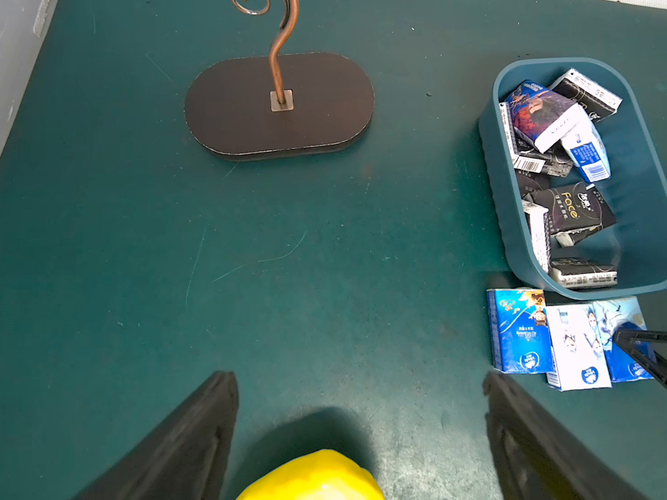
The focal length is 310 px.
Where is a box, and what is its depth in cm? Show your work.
Position in the image: (518, 319)
Endpoints: (491, 333), (548, 328)
Span in the image = √((548 − 491)² + (333 − 328)²) = 57 px
True span ≈ 5.5 cm
Depth = focal length × true span ÷ span in the image = 310 × 5.5 ÷ 57 = 29.9 cm
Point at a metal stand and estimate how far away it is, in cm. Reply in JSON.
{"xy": [255, 116], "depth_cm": 34.6}
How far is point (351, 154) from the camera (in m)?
0.358
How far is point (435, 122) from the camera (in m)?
0.375
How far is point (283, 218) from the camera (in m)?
0.334
